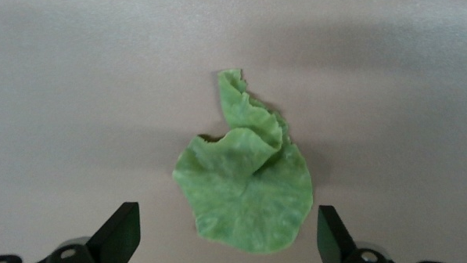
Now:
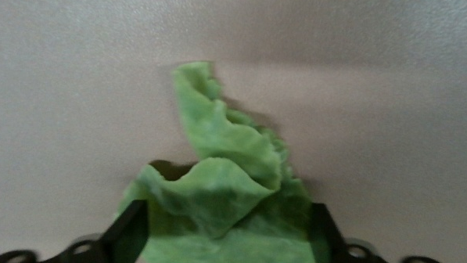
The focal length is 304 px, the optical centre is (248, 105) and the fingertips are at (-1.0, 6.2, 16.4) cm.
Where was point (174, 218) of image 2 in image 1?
[212, 171]
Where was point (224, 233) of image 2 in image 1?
[246, 178]
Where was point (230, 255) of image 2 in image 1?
[249, 195]
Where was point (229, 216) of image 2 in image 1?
[249, 167]
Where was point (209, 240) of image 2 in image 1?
[236, 186]
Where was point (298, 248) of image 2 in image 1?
[295, 191]
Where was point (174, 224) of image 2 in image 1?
[213, 175]
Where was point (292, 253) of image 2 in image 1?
[292, 196]
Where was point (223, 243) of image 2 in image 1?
[245, 186]
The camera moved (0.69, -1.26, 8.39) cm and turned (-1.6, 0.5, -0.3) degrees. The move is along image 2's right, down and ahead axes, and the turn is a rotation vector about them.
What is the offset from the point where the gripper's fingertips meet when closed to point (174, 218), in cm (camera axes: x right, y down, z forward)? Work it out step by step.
Same point in image 1: (212, 171)
Lens distortion: small
Without the rotation = (212, 171) rotated by (1.6, -0.5, 0.3) degrees = (209, 162)
Shift in y = 162 - 218 = -56 px
Pixels from centre = 162 - 105 = 57 px
Depth = (focal length · move down - pixels from centre · move ahead) / shift = (304 · (-1.26) - 57 · 8.39) / (-56) = (-383.04 - 478.23) / (-56) = -861.27 / (-56) = 15.4 cm
Right of the camera = (x - centre x) · depth / focal length = (174 - 248) · 15.4 / 304 = -3.7 cm
Down from the camera = (y - centre y) · depth / focal length = (218 - 105) · 15.4 / 304 = 5.7 cm
Offset = (right, down, depth) - fingertips = (-3.7, 5.7, 15.4) - (-1.0, 6.2, 16.4) = (-2.7, -0.5, -1.0) cm
Between the fingers? maybe
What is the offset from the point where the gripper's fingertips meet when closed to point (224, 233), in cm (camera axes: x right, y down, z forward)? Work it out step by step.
Same point in image 1: (246, 178)
Lens distortion: small
Without the rotation = (246, 178) rotated by (1.6, -0.5, 0.3) degrees = (243, 169)
Shift in y = 169 - 233 = -64 px
Pixels from centre = 169 - 105 = 64 px
Depth = (focal length · move down - pixels from centre · move ahead) / shift = (304 · (-1.26) - 64 · 8.39) / (-64) = (-383.04 - 536.96) / (-64) = -920 / (-64) = 14.4 cm
Right of the camera = (x - centre x) · depth / focal length = (224 - 248) · 14.4 / 304 = -1.1 cm
Down from the camera = (y - centre y) · depth / focal length = (233 - 105) · 14.4 / 304 = 6.1 cm
Offset = (right, down, depth) - fingertips = (-1.1, 6.1, 14.4) - (-1.0, 6.2, 16.4) = (-0.1, -0.1, -2.0) cm
Between the fingers? yes
